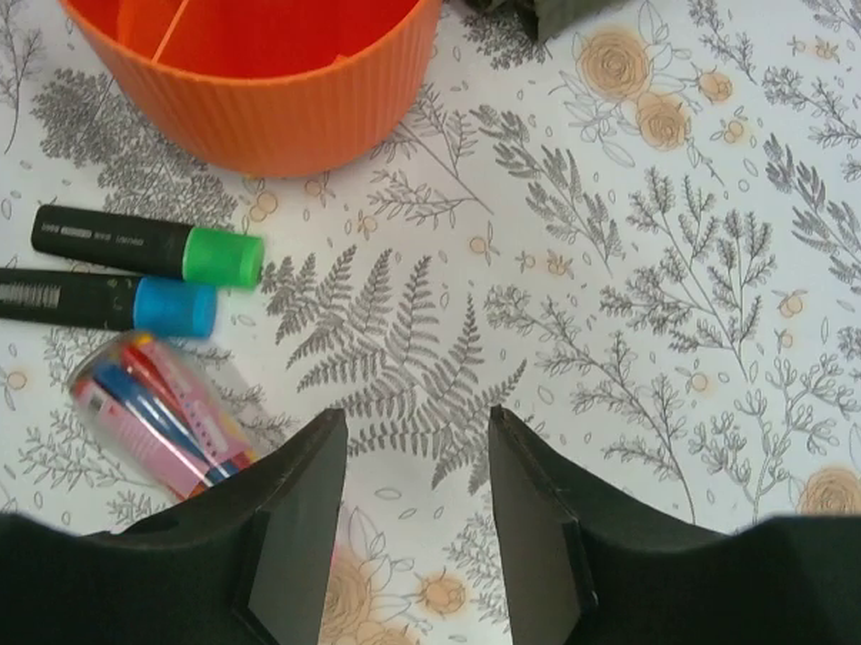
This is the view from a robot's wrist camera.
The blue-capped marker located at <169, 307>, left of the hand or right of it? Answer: The blue-capped marker located at <169, 307>? left.
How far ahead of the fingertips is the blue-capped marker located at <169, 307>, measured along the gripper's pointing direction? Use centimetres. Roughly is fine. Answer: The blue-capped marker located at <169, 307>: 10 cm.
